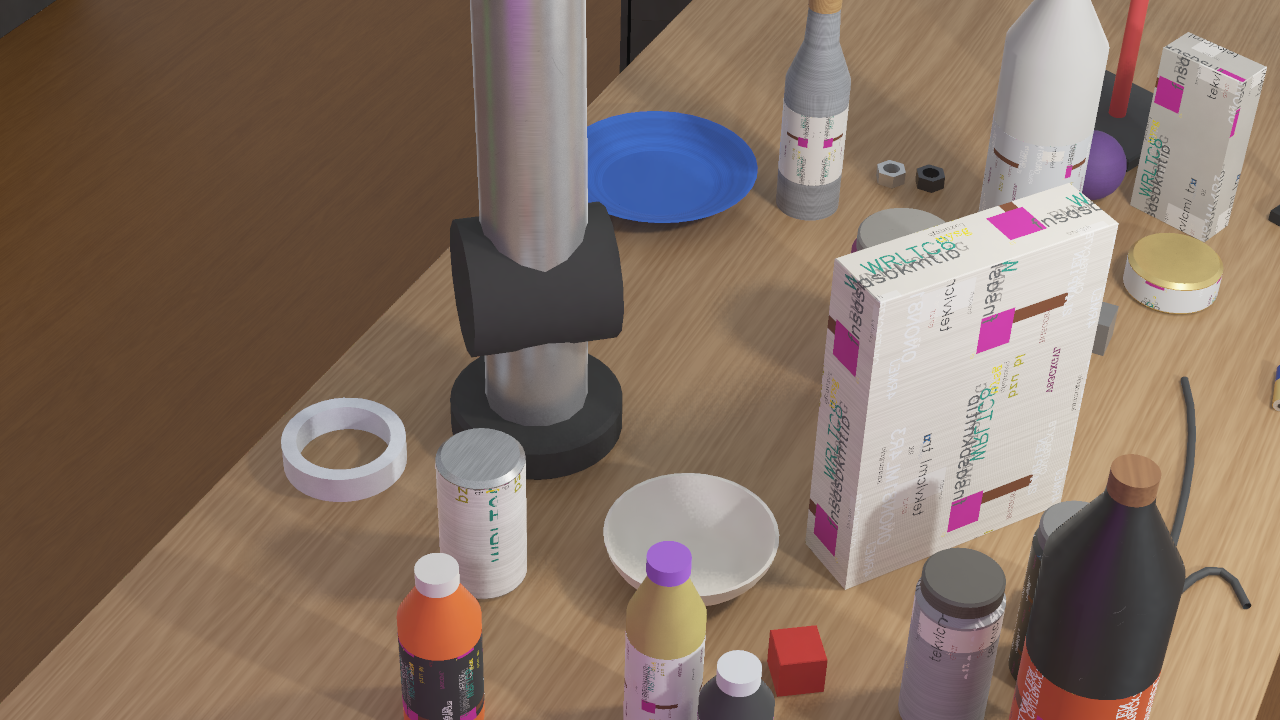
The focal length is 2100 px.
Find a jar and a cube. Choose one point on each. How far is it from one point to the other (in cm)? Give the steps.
Jar: at (953, 637), depth ≈ 142.1 cm
Cube: at (797, 660), depth ≈ 150.6 cm
Offset across the image ≈ 10.3 cm
Depth offset = 150.6 - 142.1 = 8.5 cm
Straight-line distance = √(offset across the image² + depth offset²) = √(10.3² + 8.5²) = 13.4 cm
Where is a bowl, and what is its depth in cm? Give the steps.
Location: (700, 522)
Edges: (607, 515), (774, 556)
Apparent size = √((774 - 607)² + (556 - 515)²) = 172 px
Actual size ≈ 13.2 cm
Distance = focal length × actual size / apparent size = 2100 × 13.2 / 172 = 161.2 cm
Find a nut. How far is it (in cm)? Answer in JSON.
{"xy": [930, 178], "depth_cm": 201.9}
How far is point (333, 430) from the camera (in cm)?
173.7
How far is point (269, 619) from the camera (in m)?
1.572
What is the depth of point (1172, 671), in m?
1.553
